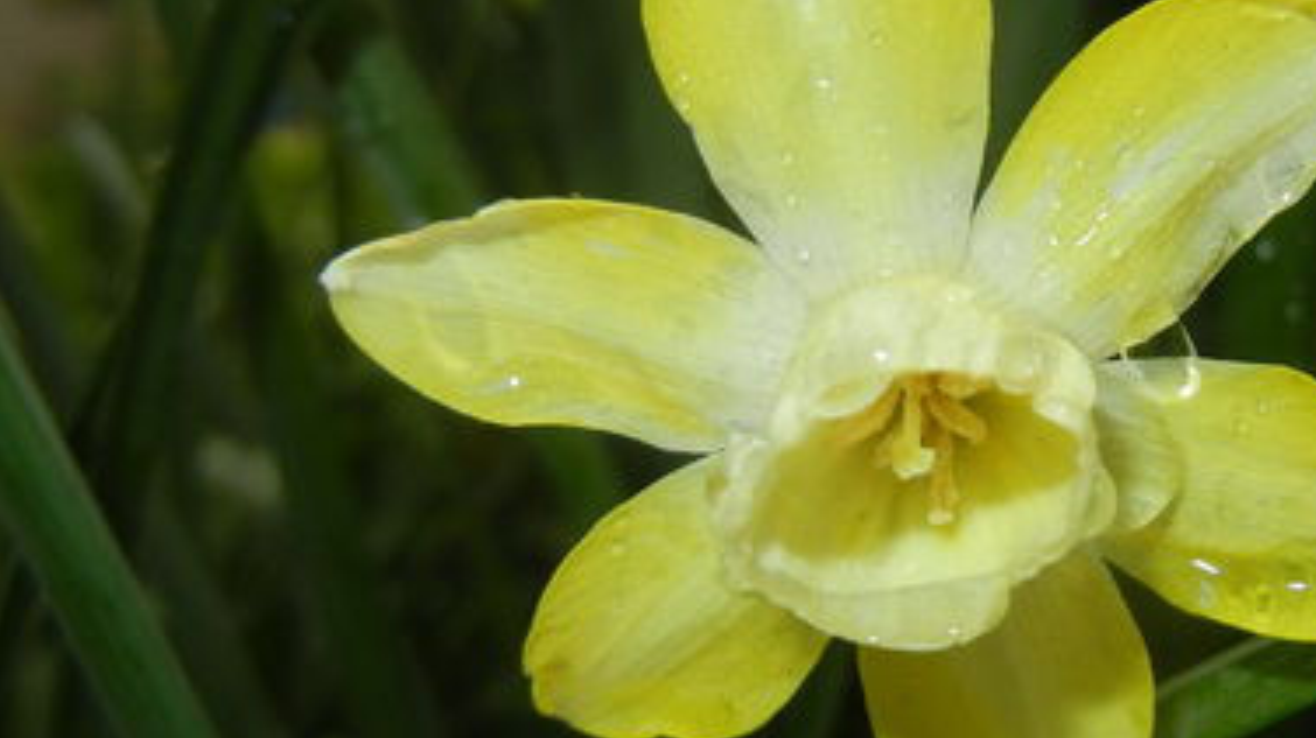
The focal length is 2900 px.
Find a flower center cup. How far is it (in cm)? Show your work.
Position in the image: (915, 466)
Endpoints: (750, 589), (1072, 344)
Size in pixels = sqrt((1072 - 750)**2 + (589 - 344)**2) = 405 px
Real size ~ 2.4 cm
Depth = focal length * real size / size in pixels = 2900 * 2.4 / 405 = 17.2 cm
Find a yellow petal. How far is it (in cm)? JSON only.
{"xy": [827, 33], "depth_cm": 17.0}
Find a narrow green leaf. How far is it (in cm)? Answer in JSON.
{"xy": [1265, 701], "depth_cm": 17.1}
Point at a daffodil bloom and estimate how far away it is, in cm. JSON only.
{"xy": [932, 351], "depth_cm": 16.8}
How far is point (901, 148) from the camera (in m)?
0.172
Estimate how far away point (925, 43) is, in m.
0.170
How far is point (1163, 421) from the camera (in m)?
0.172
